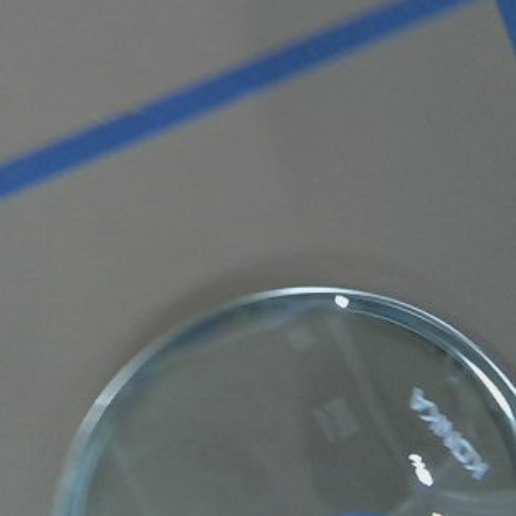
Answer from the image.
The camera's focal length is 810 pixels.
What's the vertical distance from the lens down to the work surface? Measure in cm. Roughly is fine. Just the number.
29
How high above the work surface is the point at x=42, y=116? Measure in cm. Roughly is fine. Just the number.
0
